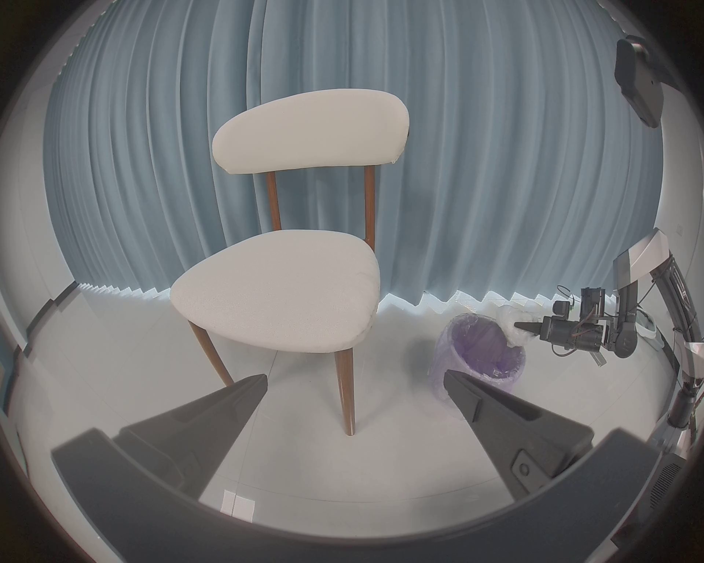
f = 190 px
<question>How far into the scene is the point at x=443, y=260, counting from the camera?
A) 0.784 m
B) 0.517 m</question>
<answer>A</answer>
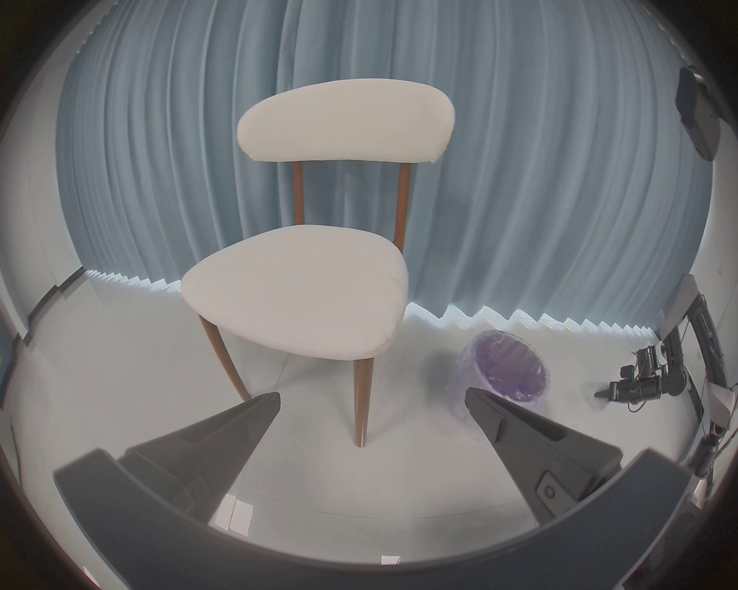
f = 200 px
<question>How far into the scene is the point at x=194, y=366, counting from the camera?
A) 0.906 m
B) 0.558 m</question>
<answer>B</answer>
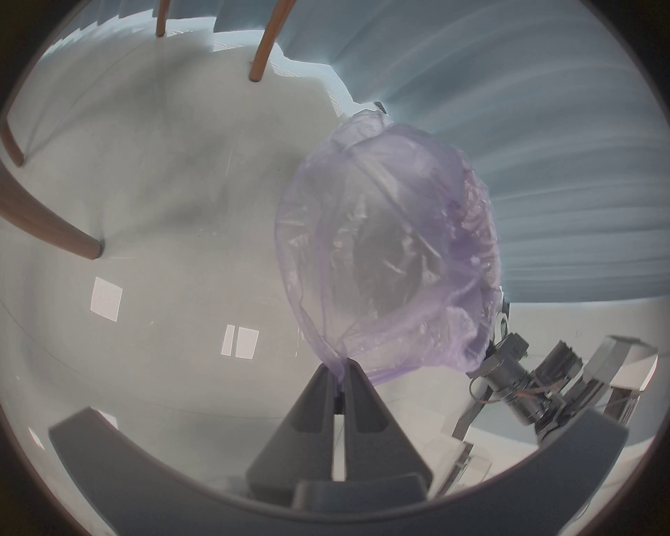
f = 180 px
<question>How far into the scene is the point at x=433, y=409, counting from the camera?
A) 0.061 m
B) 0.584 m
C) 0.129 m
D) 0.275 m</question>
<answer>B</answer>
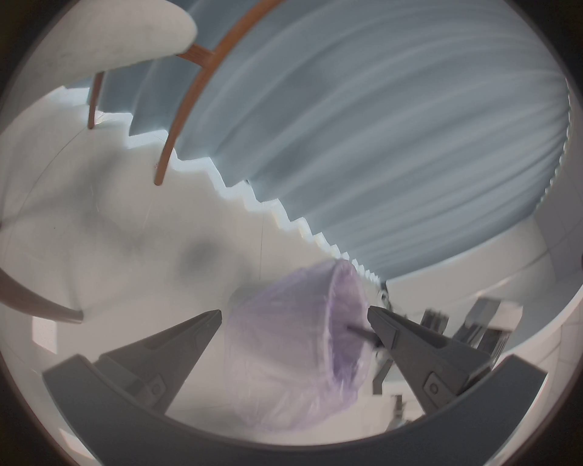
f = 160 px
<question>How far into the scene is the point at x=377, y=190, counting from the camera?
A) 2.926 m
B) 6.049 m
C) 1.415 m
D) 0.684 m</question>
<answer>D</answer>
